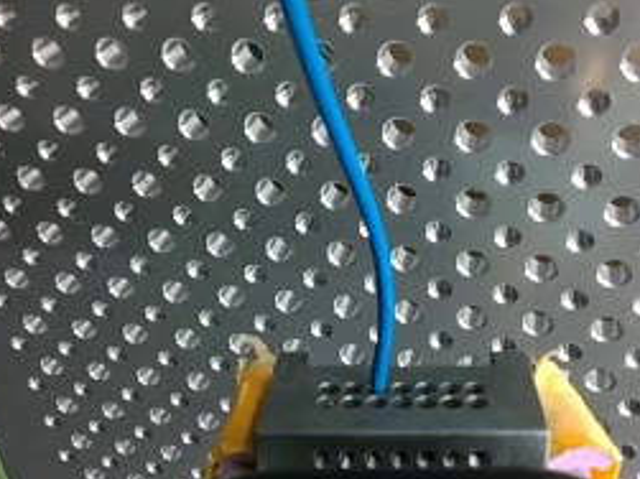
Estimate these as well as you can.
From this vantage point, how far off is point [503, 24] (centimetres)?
18.7 cm
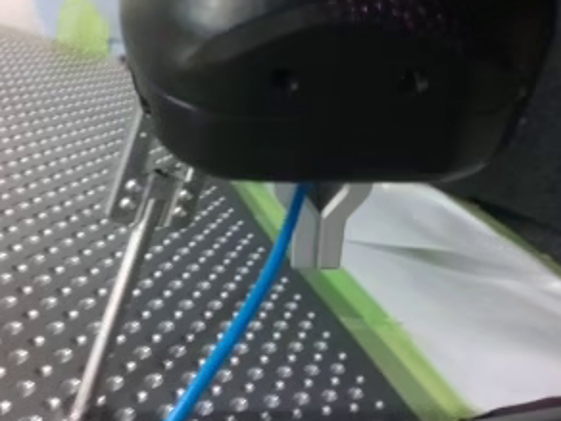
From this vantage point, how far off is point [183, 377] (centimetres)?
29.8 cm
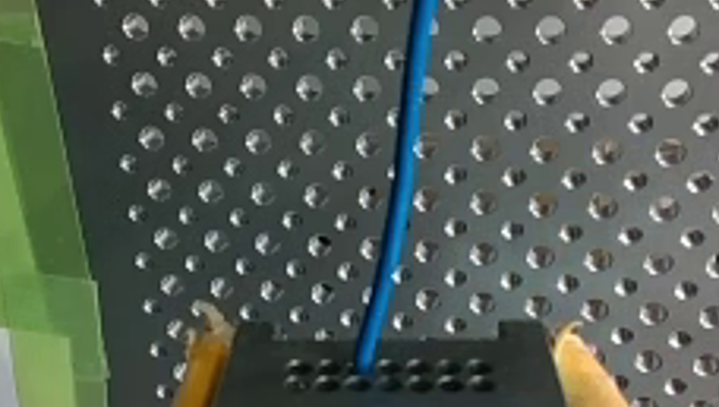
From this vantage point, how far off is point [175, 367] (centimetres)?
38.4 cm
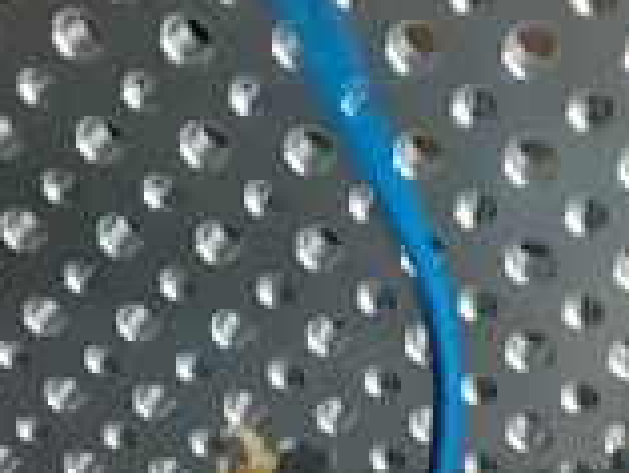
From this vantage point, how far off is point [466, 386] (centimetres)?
23.8 cm
